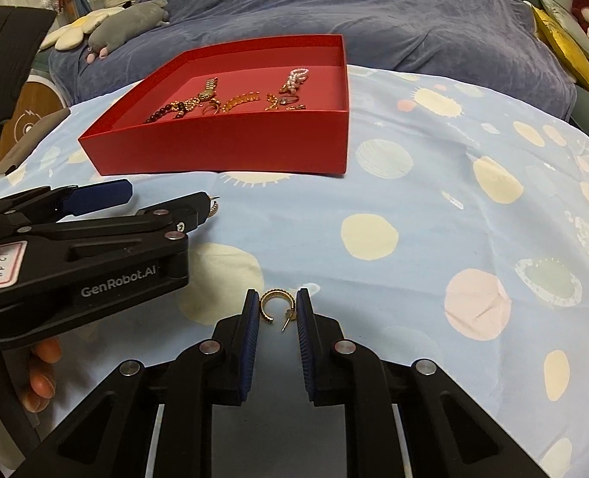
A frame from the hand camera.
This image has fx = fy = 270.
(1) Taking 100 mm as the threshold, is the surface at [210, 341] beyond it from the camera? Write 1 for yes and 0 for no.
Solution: 0
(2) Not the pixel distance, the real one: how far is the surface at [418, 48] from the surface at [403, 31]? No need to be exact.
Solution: 70 mm
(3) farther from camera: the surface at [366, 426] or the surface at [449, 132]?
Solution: the surface at [449, 132]
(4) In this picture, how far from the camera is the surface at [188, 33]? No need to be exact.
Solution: 664 mm
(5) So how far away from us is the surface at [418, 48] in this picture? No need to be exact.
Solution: 565 mm
